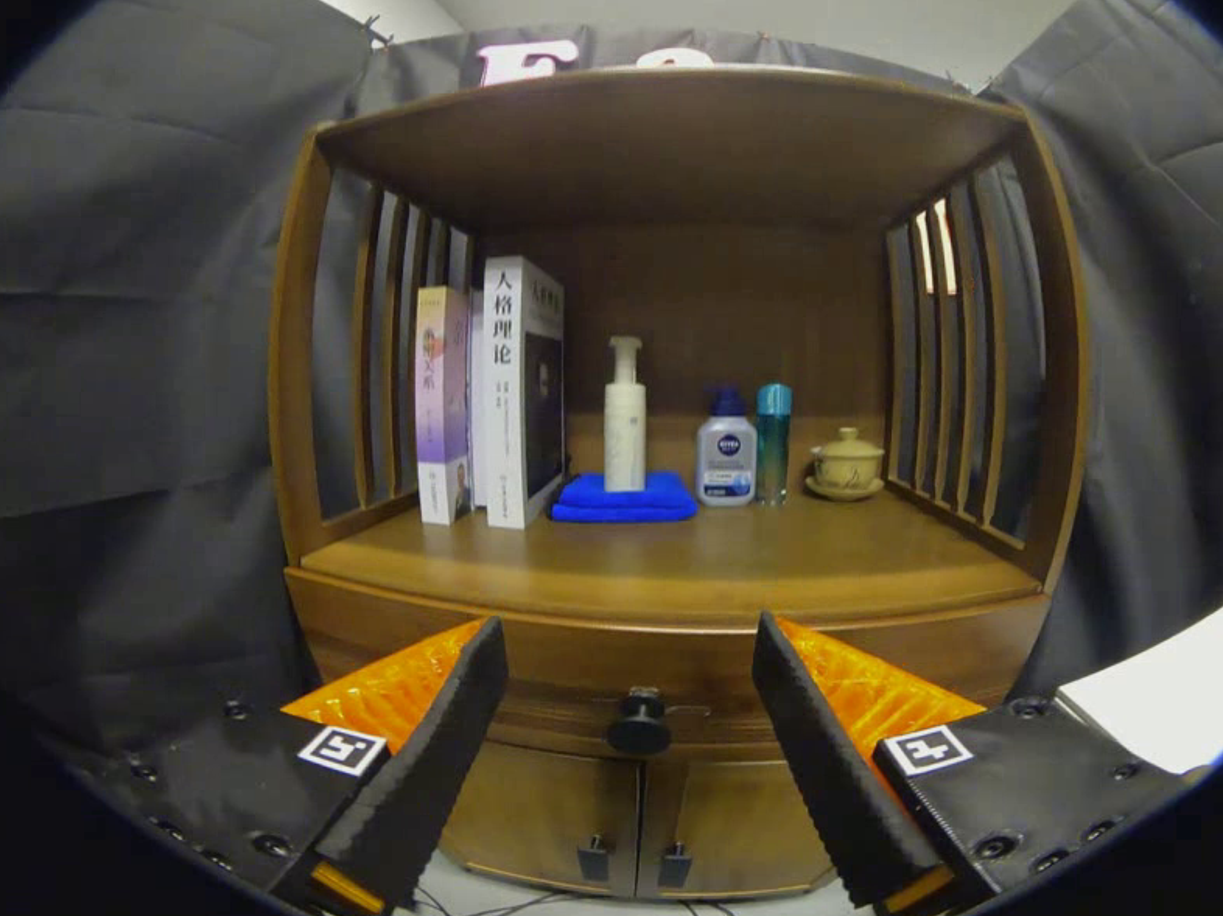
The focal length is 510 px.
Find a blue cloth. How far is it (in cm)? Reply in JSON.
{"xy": [660, 503], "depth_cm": 46.5}
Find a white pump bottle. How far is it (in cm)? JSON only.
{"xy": [624, 398], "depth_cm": 51.8}
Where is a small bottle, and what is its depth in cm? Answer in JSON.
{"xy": [777, 398], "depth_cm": 50.5}
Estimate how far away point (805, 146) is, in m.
0.347
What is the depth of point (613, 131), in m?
0.336
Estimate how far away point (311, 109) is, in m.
0.782
